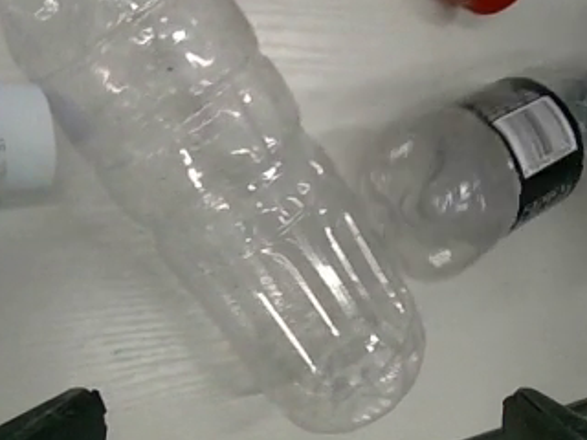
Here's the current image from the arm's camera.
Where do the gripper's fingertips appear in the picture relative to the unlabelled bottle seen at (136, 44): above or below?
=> below
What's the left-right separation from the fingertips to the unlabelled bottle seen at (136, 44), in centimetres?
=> left by 4.7 centimetres
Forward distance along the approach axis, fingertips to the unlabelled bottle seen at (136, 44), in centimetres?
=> around 10.2 centimetres
